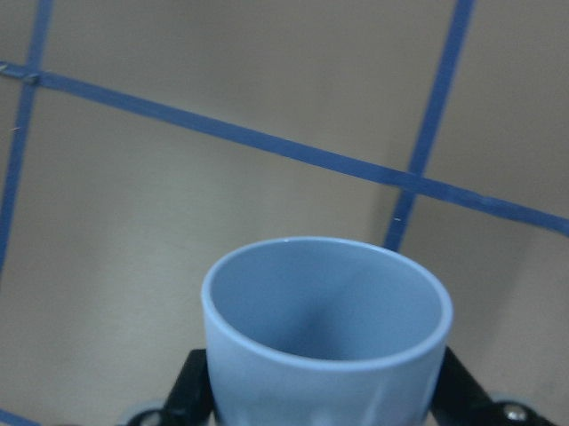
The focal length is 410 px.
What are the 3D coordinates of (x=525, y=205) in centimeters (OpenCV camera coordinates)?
(13.8, -0.5, 23.7)

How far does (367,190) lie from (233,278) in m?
0.11

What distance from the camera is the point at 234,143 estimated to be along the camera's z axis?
253 millimetres

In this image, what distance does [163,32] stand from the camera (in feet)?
0.82

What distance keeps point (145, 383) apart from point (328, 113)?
8.42 inches

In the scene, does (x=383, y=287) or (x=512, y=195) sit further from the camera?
(x=512, y=195)

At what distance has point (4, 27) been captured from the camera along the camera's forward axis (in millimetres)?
262

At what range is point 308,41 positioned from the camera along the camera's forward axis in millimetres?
241

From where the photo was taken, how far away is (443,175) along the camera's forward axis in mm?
241

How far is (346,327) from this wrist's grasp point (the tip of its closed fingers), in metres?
0.03

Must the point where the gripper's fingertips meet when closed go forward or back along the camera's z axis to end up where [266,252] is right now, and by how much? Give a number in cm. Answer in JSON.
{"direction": "forward", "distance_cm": 1.9}

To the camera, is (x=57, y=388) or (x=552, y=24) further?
(x=57, y=388)

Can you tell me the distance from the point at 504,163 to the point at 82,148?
10.15 inches

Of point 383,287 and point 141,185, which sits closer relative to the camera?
point 383,287

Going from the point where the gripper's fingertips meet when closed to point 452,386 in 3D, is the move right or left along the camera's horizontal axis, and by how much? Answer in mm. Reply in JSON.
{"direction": "right", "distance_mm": 38}

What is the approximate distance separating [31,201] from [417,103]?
0.829ft

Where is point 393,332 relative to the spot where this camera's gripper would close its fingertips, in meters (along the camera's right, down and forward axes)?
(0.031, -0.011, 0.004)

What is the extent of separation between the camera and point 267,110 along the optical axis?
24.8 centimetres

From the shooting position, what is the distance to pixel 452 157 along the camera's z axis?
23.9 cm

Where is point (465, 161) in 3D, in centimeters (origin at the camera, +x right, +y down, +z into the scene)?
(10.4, -3.0, 23.8)

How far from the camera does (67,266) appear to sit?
0.28 m

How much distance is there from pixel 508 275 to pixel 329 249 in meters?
0.13

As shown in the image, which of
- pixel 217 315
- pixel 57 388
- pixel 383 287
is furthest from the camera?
pixel 57 388

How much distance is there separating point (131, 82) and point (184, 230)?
0.10 metres

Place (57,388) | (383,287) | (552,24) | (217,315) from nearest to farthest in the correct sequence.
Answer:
(217,315) < (383,287) < (552,24) < (57,388)

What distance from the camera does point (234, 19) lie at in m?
0.24

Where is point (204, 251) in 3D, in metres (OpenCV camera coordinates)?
(-0.051, 0.024, 0.262)
